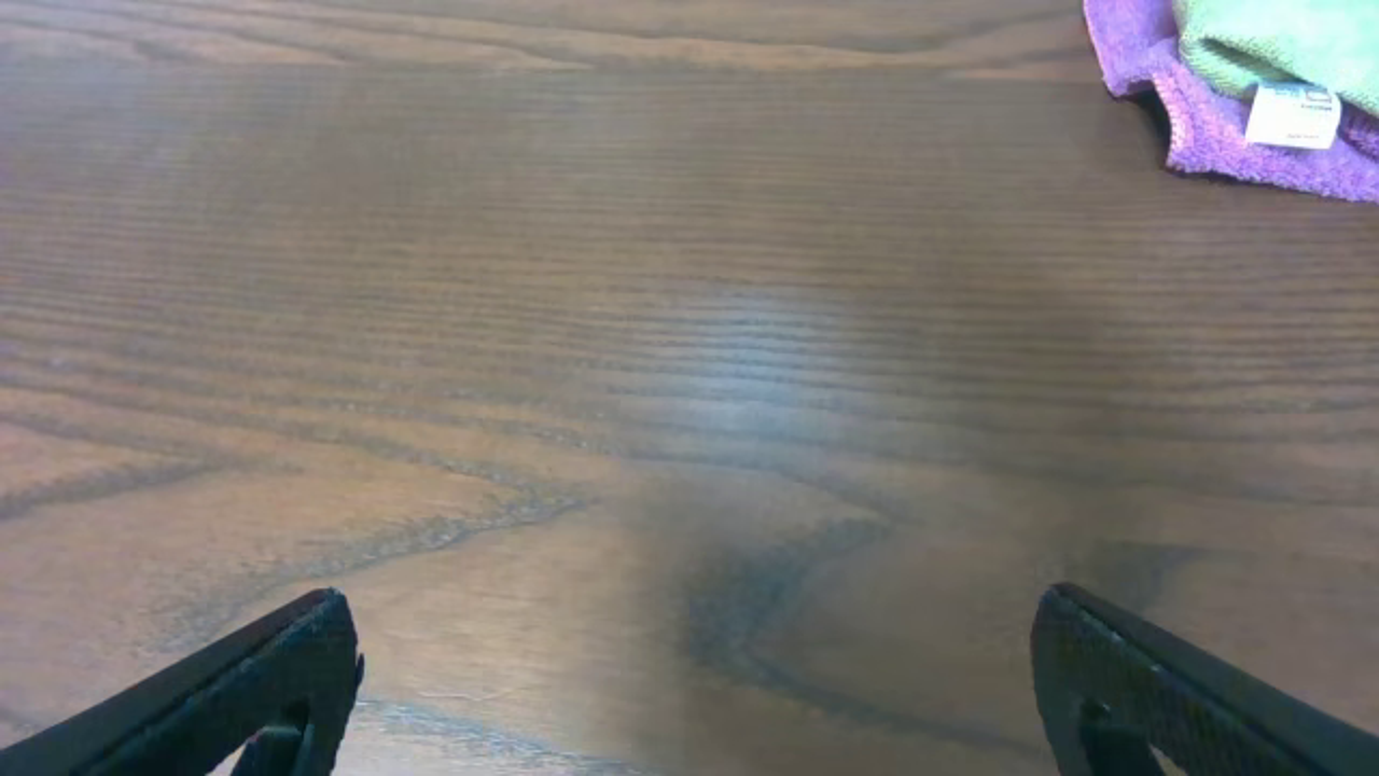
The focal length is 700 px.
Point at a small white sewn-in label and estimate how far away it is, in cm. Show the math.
Position in the image: (1293, 119)
Opposite edges: (1290, 148), (1297, 84)
Span in the image = √((1297 - 1290)² + (148 - 84)²) = 64 px
Real span ≈ 1.9 cm
Depth = focal length × real span / span in the image = 700 × 1.9 / 64 = 20.8 cm
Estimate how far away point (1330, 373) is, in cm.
20.0
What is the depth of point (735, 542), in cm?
18.7
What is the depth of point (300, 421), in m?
0.212
